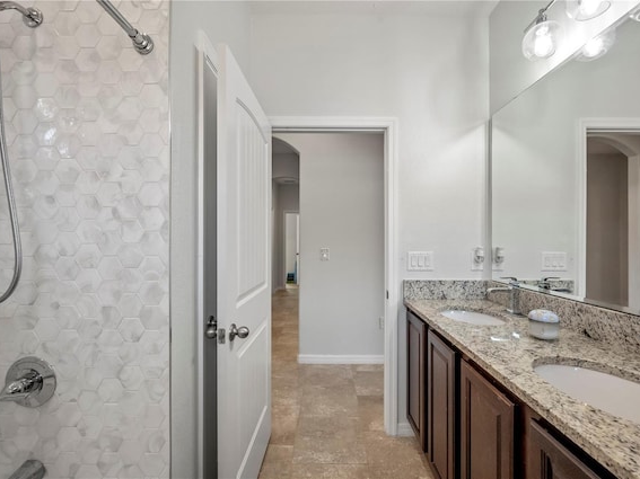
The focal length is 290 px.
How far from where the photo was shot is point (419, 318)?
164 centimetres

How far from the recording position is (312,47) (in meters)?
1.89

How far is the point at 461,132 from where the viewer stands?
1.88 m

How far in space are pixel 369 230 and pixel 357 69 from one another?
1636 mm

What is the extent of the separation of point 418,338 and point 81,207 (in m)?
1.65

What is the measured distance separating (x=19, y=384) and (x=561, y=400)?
1554 mm

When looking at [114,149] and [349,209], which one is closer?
[114,149]

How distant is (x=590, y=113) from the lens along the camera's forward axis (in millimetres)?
1150

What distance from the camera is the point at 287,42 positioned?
1896 millimetres

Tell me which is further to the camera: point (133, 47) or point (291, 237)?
point (291, 237)

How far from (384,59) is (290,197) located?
6.06 meters

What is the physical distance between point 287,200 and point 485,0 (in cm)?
639

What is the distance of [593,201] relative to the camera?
3.82 ft

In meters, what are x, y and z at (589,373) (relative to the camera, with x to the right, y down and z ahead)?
(0.85, 0.42, 0.88)

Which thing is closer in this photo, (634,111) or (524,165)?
(634,111)

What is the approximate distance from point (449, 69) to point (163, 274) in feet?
6.76

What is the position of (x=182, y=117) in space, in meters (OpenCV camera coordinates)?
(-0.49, -0.44, 1.06)

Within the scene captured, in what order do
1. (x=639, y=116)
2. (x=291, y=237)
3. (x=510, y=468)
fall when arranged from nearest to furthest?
1. (x=510, y=468)
2. (x=639, y=116)
3. (x=291, y=237)

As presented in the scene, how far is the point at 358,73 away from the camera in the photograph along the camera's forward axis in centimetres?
189

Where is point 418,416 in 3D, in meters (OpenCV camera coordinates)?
(0.57, 1.02, 1.65)

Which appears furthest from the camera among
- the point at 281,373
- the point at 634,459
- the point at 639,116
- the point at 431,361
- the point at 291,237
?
the point at 291,237

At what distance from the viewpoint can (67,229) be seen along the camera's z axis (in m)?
0.98

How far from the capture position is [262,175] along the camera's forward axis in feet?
5.34
